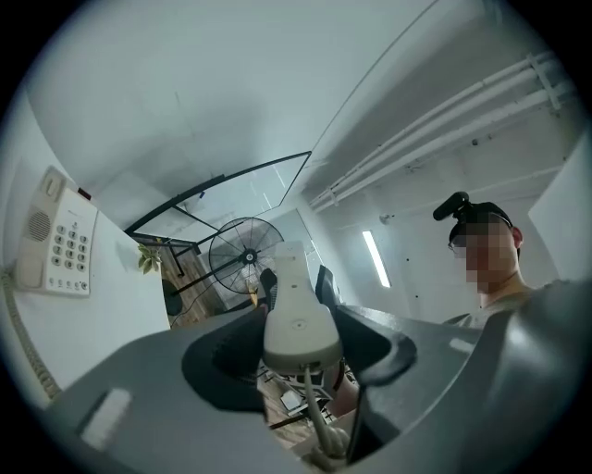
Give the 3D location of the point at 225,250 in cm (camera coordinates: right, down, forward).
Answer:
(-68.7, 10.7, 124.8)

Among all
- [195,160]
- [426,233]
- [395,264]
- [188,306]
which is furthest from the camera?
[395,264]

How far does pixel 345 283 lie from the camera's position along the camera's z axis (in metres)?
3.231

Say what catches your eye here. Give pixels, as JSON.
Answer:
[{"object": "cord", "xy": [319, 428]}]

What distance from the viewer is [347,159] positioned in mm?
2209

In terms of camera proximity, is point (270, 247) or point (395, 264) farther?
point (395, 264)

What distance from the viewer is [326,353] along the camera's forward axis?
2.67 inches

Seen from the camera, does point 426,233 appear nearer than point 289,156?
No

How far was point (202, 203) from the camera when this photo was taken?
2.184 ft

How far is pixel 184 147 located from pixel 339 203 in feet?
10.606

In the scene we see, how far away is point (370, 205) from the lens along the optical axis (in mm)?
2638

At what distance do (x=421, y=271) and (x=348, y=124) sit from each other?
9.770 ft

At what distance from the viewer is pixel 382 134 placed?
1613 mm

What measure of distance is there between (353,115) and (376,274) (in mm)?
3382

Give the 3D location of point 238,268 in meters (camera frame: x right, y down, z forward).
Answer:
(-0.577, 0.291, 1.293)

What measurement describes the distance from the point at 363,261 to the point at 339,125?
3.077m

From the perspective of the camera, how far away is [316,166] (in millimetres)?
1937

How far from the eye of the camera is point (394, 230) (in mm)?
2543
